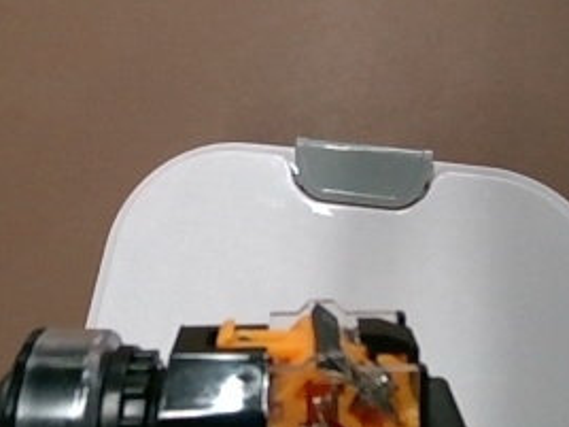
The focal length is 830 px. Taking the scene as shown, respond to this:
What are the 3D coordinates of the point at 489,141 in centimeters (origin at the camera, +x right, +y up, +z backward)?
(13.6, 4.8, -54.5)

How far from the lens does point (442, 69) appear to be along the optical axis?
56.4cm

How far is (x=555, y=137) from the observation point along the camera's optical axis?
54.0 centimetres

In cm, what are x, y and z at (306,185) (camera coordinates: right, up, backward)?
(1.1, 1.4, -39.2)

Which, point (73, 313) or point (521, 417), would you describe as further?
point (73, 313)

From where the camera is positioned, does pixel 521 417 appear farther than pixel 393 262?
No

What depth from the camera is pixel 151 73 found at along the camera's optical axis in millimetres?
593

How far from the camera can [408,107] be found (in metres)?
0.56

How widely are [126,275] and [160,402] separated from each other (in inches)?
10.37

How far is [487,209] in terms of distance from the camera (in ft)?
1.25

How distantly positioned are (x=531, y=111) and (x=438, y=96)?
0.205 ft

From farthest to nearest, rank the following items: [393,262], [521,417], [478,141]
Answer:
[478,141]
[393,262]
[521,417]

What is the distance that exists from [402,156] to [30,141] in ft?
1.03

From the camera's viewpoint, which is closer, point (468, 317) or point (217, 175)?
point (468, 317)

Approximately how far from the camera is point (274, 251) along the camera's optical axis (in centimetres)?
38.8

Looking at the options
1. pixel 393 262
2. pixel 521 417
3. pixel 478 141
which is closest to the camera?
pixel 521 417

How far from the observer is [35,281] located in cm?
55.9

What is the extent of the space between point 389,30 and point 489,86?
81 millimetres

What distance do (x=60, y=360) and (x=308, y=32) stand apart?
47.6 cm

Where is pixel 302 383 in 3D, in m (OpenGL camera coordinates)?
(0.003, -0.026, -0.131)

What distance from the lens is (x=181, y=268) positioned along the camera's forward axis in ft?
1.28

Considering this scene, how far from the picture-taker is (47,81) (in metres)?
0.60

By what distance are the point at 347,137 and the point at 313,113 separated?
29 millimetres
